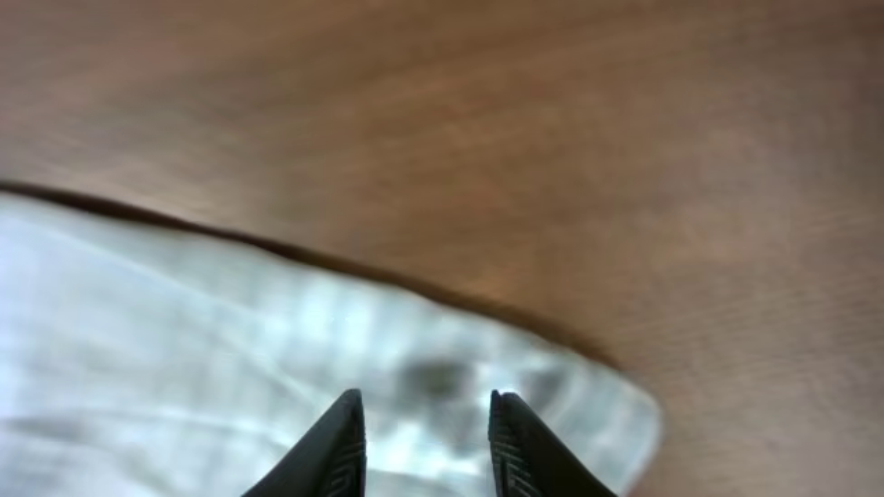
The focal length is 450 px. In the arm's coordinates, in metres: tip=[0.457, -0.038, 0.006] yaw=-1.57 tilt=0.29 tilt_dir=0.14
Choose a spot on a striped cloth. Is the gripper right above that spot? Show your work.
Striped cloth: pixel (188, 343)
Spot straight below the gripper: (439, 384)
Offset right in the picture ≈ -0.063 m
Offset up in the picture ≈ 0.008 m
Picture right, in the arm's axes = (cos(yaw), sin(yaw)) = (cos(-1.57), sin(-1.57)) = (0.001, -1.000)
Picture up, in the arm's axes = (-sin(yaw), cos(yaw)) = (1.000, 0.001)
Move = offset right × picture right + offset up × picture up = -0.063 × (0.001, -1.000) + 0.008 × (1.000, 0.001) = (0.008, 0.063) m
Target = tip + move = (0.457, -0.038) + (0.008, 0.063) = (0.465, 0.025) m
Distance to move = √(0.008² + 0.063²) = 0.064 m
Lined up (within 0.02 m)? 0.064 ≥ 0.02, so no
